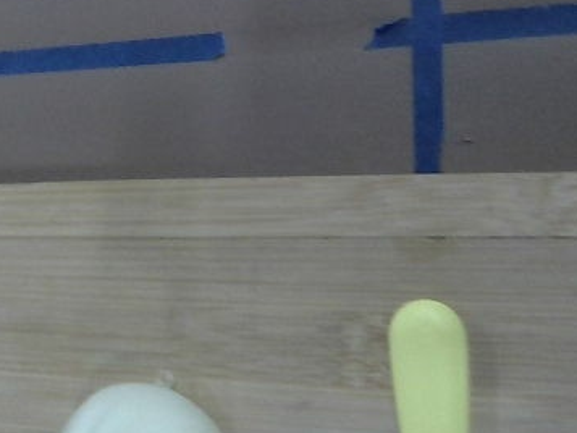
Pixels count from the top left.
<question>Give the depth of the surface at (527, 162) relative to the camera.</question>
<answer>24 cm</answer>
<question>Quick one: depth of the surface at (477, 7)?</question>
<answer>24 cm</answer>
<question>From the camera, how far is the surface at (122, 33)?</question>
<answer>28 cm</answer>
<question>Depth reading at the surface at (459, 204)?</question>
<answer>23 cm</answer>
<question>Find the distance between the surface at (459, 204) and the surface at (107, 369).</question>
<answer>13 cm</answer>
